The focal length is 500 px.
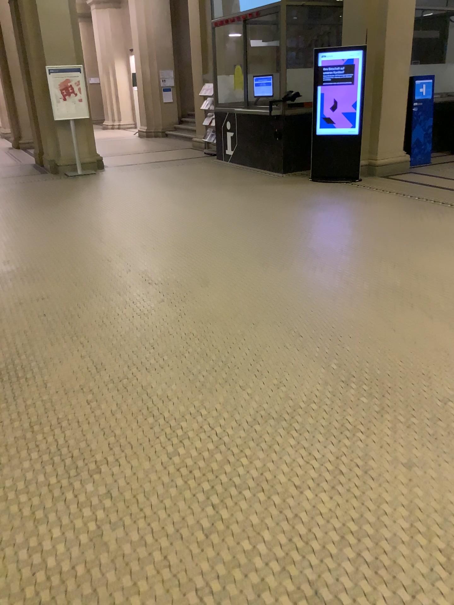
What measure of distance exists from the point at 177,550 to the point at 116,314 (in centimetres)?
201

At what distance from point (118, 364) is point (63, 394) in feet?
1.21

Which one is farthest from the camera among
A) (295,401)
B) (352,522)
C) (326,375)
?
(326,375)

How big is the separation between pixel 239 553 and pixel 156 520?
1.08 feet

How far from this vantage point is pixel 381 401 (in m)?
2.39

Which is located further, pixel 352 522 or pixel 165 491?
pixel 165 491

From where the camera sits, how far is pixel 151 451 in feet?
7.03

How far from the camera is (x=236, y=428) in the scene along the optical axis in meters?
2.26

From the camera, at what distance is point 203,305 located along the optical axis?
3525 millimetres

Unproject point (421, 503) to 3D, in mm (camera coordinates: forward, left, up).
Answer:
(1815, -705, -751)

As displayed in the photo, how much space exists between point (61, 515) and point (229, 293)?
6.98ft

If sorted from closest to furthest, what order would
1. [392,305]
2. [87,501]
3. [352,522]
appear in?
[352,522]
[87,501]
[392,305]

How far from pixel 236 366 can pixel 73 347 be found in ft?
3.37

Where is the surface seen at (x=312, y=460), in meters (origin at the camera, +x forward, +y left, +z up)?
(2.04, -0.35, -0.67)

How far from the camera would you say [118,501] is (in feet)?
6.20

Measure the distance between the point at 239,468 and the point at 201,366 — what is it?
2.76 ft

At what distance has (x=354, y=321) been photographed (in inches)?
125

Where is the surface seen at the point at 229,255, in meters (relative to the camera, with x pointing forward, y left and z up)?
(4.49, -0.03, 0.36)

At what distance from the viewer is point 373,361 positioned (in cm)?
273

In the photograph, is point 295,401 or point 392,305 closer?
point 295,401

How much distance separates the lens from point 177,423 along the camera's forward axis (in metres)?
2.32

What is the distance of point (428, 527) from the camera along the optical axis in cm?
172
